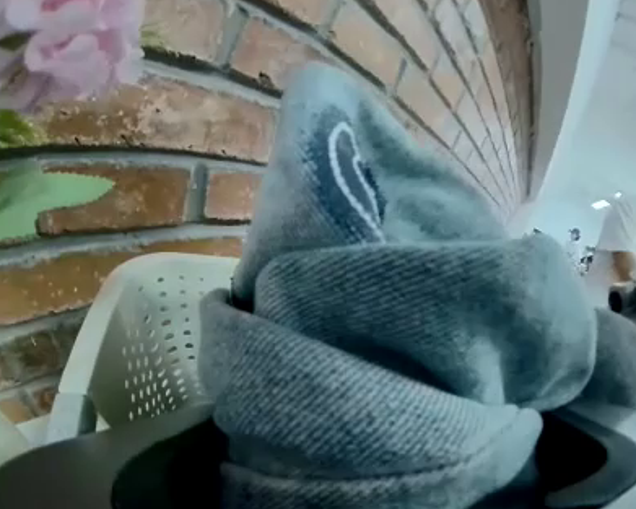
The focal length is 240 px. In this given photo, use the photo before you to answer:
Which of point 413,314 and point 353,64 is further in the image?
point 353,64

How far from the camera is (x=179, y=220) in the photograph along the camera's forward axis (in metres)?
0.199

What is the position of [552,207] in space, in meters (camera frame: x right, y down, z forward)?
(2.775, -0.698, 2.111)

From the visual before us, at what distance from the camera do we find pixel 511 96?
0.472 m

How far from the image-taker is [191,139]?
0.571 feet

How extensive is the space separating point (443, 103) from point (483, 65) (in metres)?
0.147

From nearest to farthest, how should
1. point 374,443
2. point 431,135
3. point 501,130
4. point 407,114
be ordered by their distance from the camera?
point 374,443
point 407,114
point 431,135
point 501,130

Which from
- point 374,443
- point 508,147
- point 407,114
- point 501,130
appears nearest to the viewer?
point 374,443

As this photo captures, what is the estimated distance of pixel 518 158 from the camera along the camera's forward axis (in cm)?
87.1

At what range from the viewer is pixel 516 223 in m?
2.276

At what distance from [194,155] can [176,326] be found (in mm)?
119

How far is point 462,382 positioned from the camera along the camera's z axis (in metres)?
0.049

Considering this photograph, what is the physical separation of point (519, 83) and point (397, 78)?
21.80 inches

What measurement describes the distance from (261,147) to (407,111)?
20.7cm

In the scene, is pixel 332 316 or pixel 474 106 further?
pixel 474 106

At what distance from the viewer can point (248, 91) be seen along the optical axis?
0.179 meters

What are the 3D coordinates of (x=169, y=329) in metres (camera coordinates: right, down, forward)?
(-0.095, 0.044, 0.150)

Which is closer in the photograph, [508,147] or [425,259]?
[425,259]

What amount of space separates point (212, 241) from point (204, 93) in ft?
0.391

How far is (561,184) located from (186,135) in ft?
11.576

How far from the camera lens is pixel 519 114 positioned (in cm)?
58.3

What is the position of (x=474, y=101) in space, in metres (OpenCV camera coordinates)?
(0.278, -0.314, 0.379)

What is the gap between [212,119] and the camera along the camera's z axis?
17.6 centimetres
